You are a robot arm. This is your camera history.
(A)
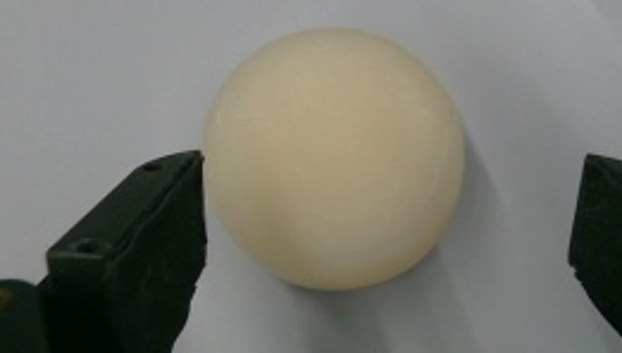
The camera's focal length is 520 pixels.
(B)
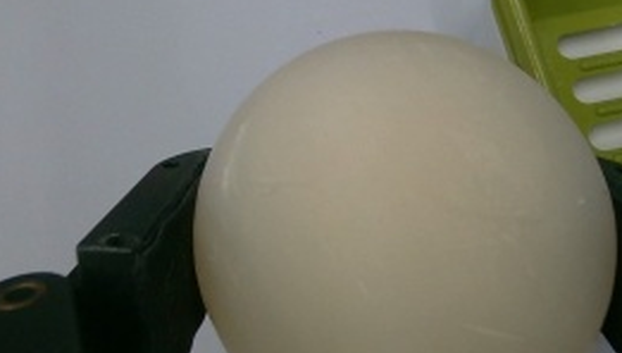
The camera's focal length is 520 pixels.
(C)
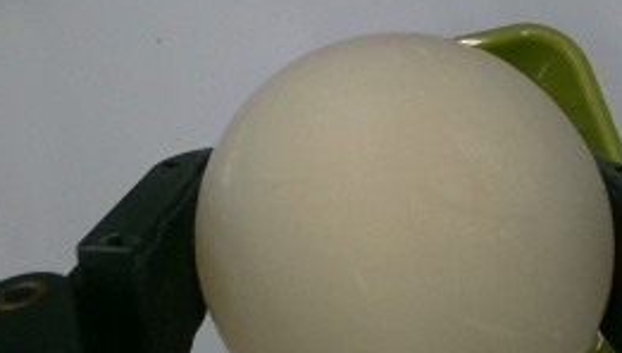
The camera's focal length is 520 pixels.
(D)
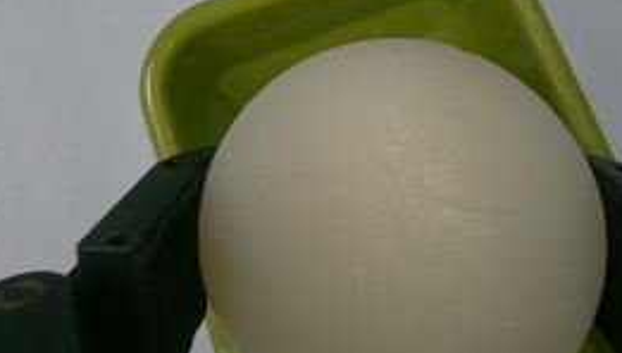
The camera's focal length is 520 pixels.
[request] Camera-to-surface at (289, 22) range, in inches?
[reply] ~4.9 inches
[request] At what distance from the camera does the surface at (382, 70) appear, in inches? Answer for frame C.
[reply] ~2.9 inches
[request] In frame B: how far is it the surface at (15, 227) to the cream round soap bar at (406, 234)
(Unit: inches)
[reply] ~6.6 inches
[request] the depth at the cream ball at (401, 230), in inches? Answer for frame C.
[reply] ~2.7 inches
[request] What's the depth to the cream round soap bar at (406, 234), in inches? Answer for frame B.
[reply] ~2.7 inches
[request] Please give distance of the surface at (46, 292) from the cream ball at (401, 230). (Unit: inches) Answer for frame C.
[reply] ~1.8 inches
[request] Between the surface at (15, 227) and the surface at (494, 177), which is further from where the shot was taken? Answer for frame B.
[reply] The surface at (15, 227)
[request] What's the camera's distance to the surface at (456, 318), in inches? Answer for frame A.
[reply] ~5.5 inches
